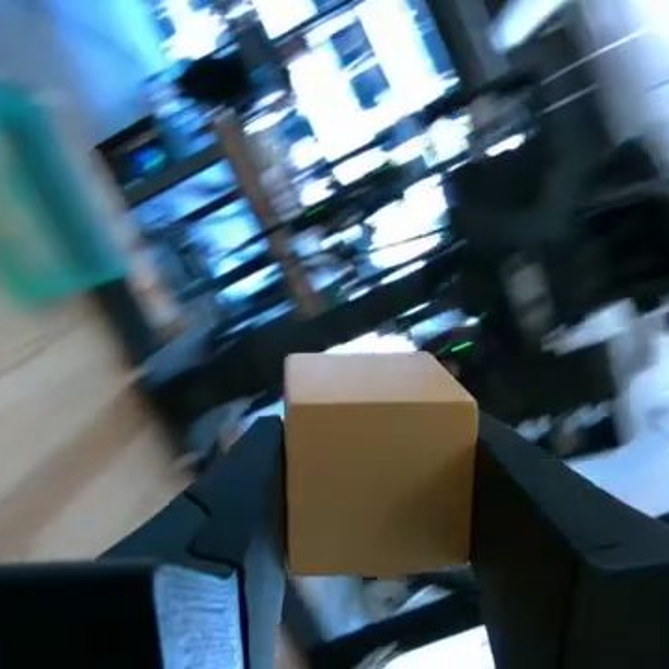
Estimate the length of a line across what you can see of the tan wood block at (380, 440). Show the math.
True span ≈ 4.2 cm
Opposite edges: (380, 354), (380, 578)
Apparent span = 578 - 354 = 224 px
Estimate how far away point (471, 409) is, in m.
0.094
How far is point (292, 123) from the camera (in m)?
3.592
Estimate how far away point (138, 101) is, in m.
3.869
